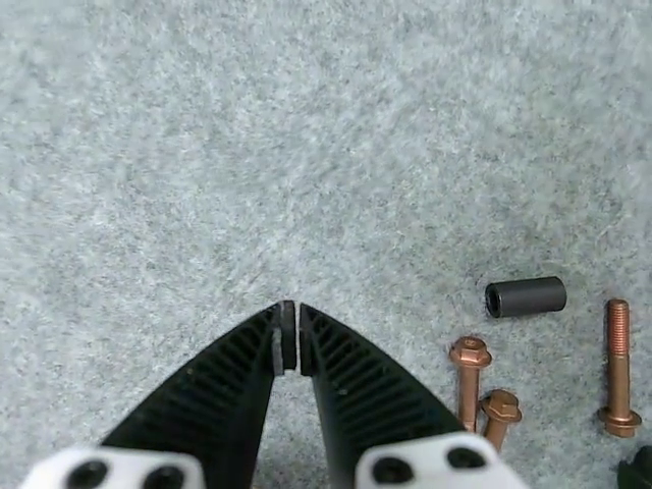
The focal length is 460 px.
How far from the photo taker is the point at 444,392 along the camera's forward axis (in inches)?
9.58

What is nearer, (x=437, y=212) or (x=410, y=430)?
(x=410, y=430)

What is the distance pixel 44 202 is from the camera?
20.3cm

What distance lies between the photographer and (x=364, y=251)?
0.717 feet

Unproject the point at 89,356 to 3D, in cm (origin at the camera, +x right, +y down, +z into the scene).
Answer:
(-10.8, 5.7, 22.4)

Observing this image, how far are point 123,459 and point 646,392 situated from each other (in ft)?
0.929

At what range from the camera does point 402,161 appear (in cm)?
21.1

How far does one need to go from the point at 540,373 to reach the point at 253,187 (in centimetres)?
17.9

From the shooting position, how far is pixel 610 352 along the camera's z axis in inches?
9.35

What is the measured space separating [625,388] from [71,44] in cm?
30.3

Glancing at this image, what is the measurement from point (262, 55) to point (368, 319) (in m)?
0.131

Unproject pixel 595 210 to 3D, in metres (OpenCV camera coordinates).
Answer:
(0.135, -0.013, 0.223)

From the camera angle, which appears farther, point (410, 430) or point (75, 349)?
point (75, 349)

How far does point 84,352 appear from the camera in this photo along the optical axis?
224 millimetres

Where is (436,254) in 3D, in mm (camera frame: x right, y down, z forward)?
(59, 8, 223)

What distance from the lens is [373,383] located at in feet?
0.319

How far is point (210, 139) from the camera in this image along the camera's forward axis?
0.659ft

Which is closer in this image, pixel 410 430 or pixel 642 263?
pixel 410 430

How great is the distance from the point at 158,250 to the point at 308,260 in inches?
2.71

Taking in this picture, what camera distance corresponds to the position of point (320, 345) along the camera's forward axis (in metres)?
0.114
